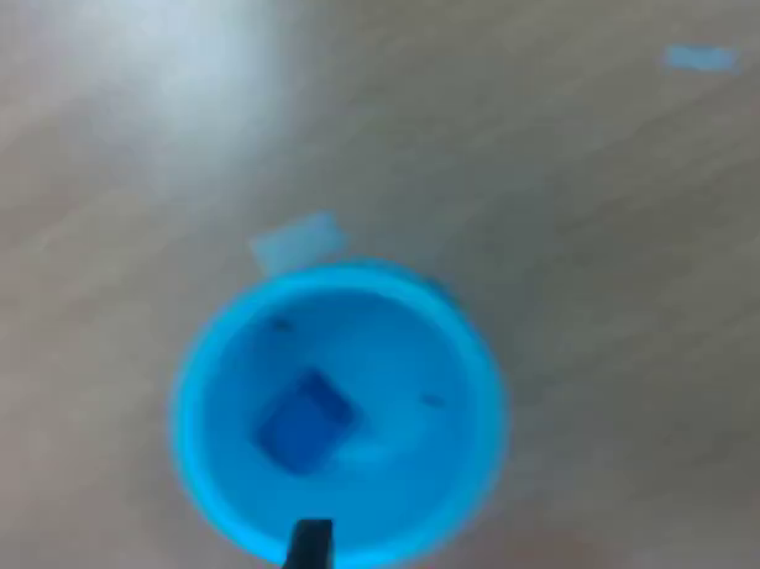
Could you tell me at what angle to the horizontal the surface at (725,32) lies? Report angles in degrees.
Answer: 0
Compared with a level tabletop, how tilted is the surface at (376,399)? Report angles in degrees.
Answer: 7
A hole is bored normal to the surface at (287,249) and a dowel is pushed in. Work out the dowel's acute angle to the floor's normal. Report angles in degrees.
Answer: 1
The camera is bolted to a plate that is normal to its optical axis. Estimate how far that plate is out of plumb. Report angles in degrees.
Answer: 77
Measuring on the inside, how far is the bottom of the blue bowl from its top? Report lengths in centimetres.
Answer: 7.2
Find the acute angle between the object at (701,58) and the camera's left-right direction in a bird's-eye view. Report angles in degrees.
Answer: 3
